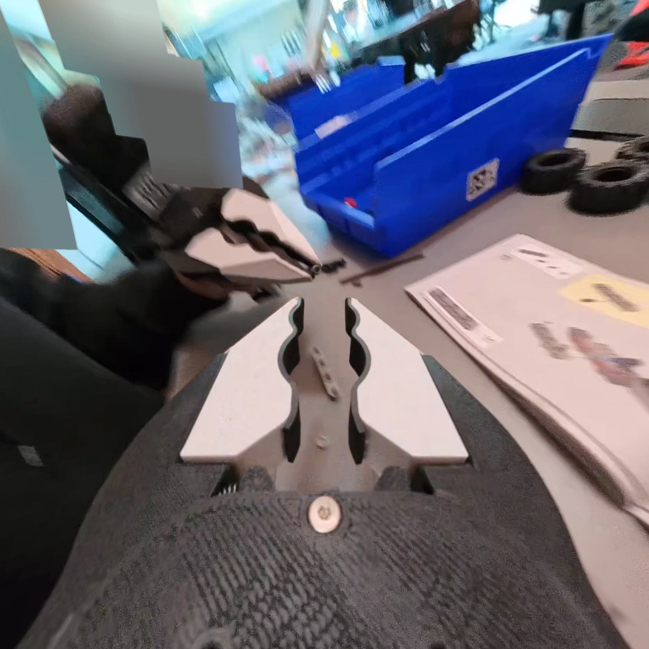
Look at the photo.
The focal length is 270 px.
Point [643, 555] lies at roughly 11.3 centimetres from the camera.
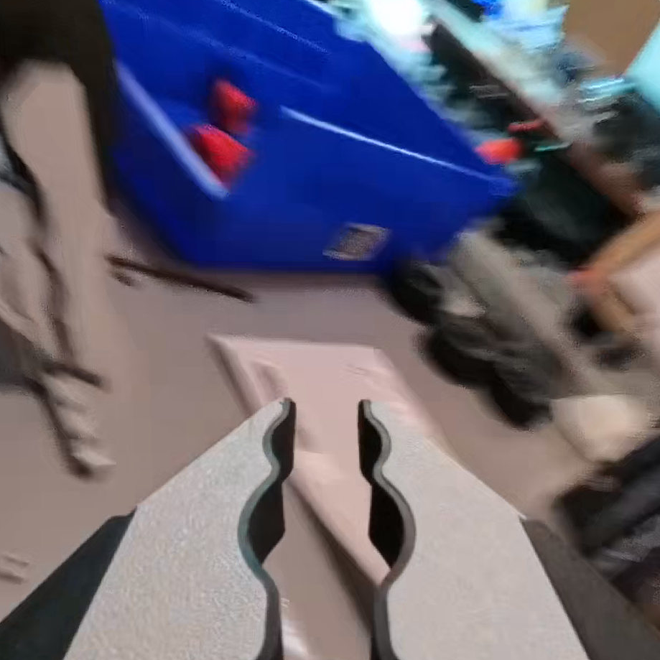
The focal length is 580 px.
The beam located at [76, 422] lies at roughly 22.5 centimetres from the camera.
